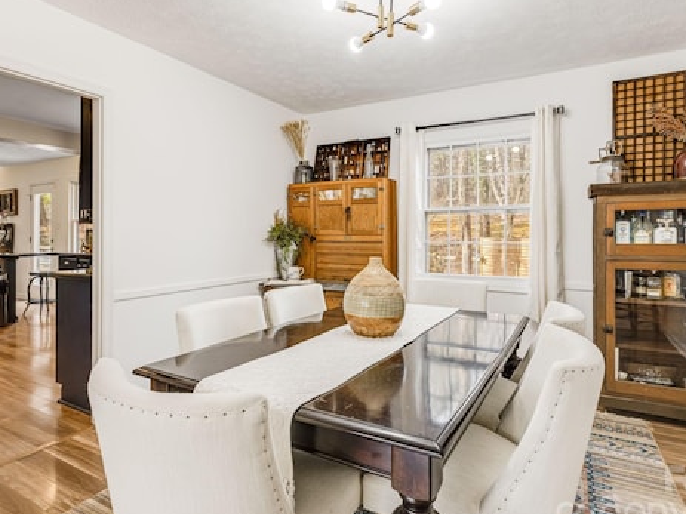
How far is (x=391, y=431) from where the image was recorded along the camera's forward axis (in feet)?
3.48

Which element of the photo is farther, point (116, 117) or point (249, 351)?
point (116, 117)

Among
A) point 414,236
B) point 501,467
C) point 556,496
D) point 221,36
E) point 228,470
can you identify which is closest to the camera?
point 228,470

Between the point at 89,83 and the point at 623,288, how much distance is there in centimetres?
376

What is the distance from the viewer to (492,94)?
3670 mm

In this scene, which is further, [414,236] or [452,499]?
[414,236]

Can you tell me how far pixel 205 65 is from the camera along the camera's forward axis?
3.26m

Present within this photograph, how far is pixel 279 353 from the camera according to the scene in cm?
173

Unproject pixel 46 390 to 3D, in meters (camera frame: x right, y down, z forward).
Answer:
(-2.34, 1.05, 3.47)

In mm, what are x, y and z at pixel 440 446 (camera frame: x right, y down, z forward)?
(225, 433, 1010)

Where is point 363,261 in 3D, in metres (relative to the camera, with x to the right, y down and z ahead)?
(0.20, 0.03, 4.05)

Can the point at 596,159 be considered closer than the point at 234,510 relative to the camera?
No

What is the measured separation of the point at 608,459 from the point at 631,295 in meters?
1.15

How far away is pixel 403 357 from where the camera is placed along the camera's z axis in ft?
5.52

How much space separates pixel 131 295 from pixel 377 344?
1.90 metres

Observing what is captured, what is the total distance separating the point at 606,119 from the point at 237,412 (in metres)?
3.57

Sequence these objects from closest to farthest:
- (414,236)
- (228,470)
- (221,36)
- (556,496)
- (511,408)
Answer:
(228,470)
(556,496)
(511,408)
(221,36)
(414,236)

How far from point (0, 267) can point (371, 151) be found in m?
5.17

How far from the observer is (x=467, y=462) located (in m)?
1.43

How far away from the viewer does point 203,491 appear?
88cm

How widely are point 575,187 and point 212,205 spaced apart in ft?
9.62

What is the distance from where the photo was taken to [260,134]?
13.2ft

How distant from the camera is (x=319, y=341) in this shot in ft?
6.29
